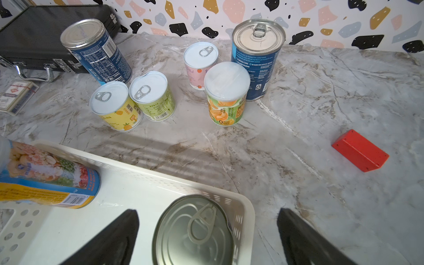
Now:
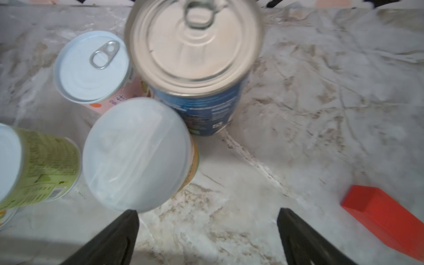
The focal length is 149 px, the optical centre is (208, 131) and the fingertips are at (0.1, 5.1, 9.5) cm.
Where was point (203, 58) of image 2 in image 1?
[260, 44]
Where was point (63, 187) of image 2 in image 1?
[168, 113]
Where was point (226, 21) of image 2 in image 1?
[270, 35]
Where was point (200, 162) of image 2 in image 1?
[243, 113]
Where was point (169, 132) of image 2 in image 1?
[242, 72]
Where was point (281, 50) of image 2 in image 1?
[296, 65]
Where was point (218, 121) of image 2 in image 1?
[260, 81]
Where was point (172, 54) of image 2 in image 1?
[248, 42]
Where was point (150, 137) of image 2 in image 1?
[234, 73]
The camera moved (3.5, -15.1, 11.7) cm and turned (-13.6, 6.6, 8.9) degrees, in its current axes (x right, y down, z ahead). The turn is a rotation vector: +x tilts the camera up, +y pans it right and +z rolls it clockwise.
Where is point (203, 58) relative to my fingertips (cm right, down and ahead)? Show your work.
Same point in image 1: (260, 44)
Lens distortion: small, but non-square pixels can throw off triangulation
Estimated depth ≈ 9.1 cm
Right of the camera ≈ -0.3 cm
Down from the camera ≈ -4.2 cm
From the fingertips = (right, down, depth) - fingertips = (-0.3, -4.2, 9.1) - (0.1, 5.1, 9.5) = (-0.4, -9.3, -0.4) cm
Between the fingers? no
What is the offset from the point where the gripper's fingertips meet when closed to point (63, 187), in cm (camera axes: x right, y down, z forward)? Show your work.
Same point in image 1: (168, 113)
Lens distortion: small
Without the rotation = (168, 113) rotated by (13.6, -6.6, -8.9) degrees = (141, 83)
Disparity in y = 83 - 187 = -104 px
Pixels from centre = 83 - 131 = -48 px
Depth = (focal length · move down - pixels from centre · move ahead) / disparity = (149 · (-15.1) - (-48) · 11.7) / (-104) = (-2249.9 - (-561.6)) / (-104) = -1688.3 / (-104) = 16.2 cm
Right of the camera ≈ -15.8 cm
Down from the camera ≈ 5.7 cm
From the fingertips = (right, down, depth) - fingertips = (-15.8, 5.7, 16.2) - (0.1, 5.1, 9.5) = (-15.9, 0.6, 6.7) cm
Between the fingers? no
